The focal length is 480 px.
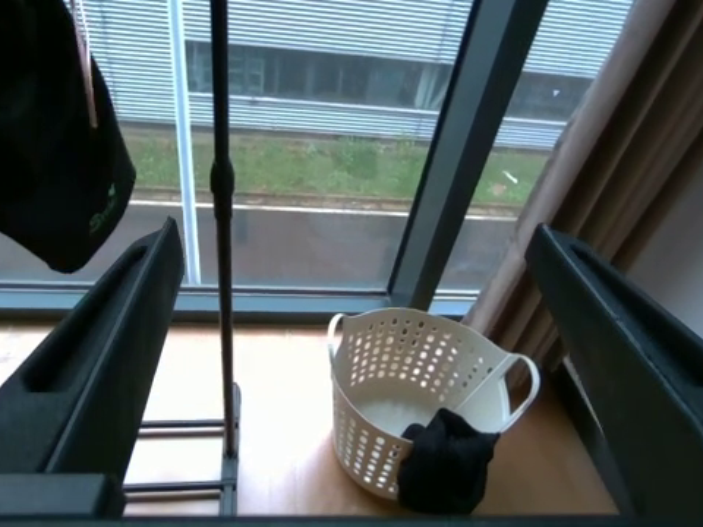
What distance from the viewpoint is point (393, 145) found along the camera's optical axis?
47.78 inches

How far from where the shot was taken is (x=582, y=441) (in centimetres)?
141.6

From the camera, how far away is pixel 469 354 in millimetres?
1205

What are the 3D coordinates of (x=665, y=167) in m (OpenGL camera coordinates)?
(0.627, 0.192, -0.982)

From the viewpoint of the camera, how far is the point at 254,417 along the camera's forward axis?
1.25m

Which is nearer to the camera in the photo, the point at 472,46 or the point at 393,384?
the point at 472,46

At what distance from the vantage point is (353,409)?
95.2 centimetres

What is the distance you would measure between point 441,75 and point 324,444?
0.96 meters

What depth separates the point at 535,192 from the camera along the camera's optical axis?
112.0cm

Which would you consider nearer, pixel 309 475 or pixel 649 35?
pixel 649 35

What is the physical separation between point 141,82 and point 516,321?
42.62 inches

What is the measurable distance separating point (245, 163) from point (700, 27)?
931 mm

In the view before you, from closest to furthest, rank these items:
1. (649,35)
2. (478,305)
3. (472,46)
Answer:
(649,35) < (472,46) < (478,305)

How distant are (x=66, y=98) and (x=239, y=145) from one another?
19.99 inches

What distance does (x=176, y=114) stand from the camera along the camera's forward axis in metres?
1.06

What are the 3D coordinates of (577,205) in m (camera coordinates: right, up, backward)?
(0.484, 0.124, -1.047)

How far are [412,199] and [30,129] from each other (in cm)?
95.2

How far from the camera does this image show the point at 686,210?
3.707ft

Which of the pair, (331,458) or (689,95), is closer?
(689,95)

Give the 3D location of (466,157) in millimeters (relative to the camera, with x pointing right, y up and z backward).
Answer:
(260, 241, -1095)

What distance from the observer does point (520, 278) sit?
1187 mm

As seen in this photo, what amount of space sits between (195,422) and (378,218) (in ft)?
2.43

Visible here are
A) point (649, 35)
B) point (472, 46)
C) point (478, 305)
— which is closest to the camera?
point (649, 35)
